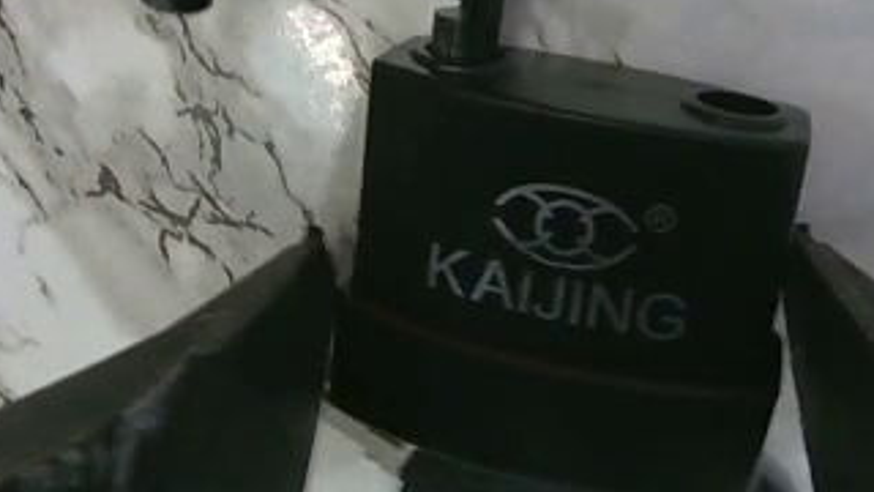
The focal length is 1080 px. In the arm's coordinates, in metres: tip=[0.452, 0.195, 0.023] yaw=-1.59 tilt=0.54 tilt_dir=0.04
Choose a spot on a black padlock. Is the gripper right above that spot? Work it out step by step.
Black padlock: at (558, 312)
Going straight down, the gripper lands at: (556, 270)
Error right in the image ≈ 0.002 m
Error up in the image ≈ 0.006 m (as if seen from straight overhead; perspective puts the point's pixel below the landing spot)
Image right, in the arm's axes = (cos(yaw), sin(yaw)) = (cos(-1.59), sin(-1.59)) = (-0.019, -1.000)
Image up, in the arm's axes = (-sin(yaw), cos(yaw)) = (1.000, -0.019)
Move = error right × image right + error up × image up = 0.002 × (-0.019, -1.000) + 0.006 × (1.000, -0.019) = (0.006, -0.002) m
Goal = tip + move = (0.452, 0.195) + (0.006, -0.002) = (0.458, 0.193) m
Distance to move = √(0.006² + (-0.002)²) = 0.006 m
Lined up (within 0.02 m)? 0.006 < 0.02, so yes
